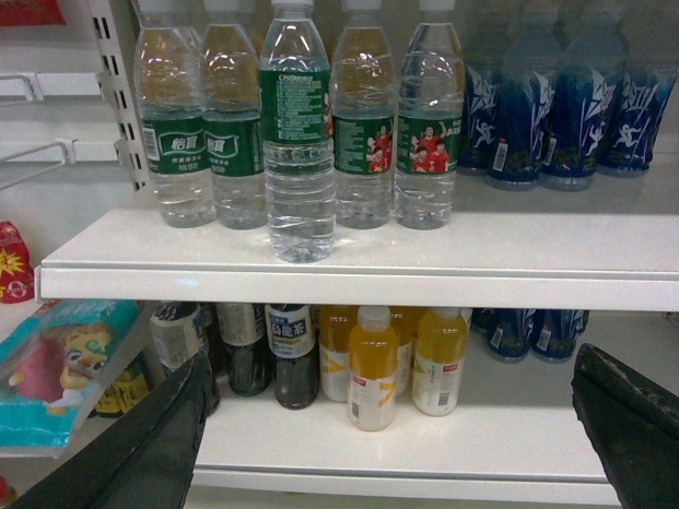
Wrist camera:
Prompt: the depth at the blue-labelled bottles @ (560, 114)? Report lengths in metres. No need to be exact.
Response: 0.55 m.

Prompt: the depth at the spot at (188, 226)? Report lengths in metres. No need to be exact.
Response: 0.48 m.

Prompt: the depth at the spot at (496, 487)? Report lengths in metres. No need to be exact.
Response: 0.53 m.

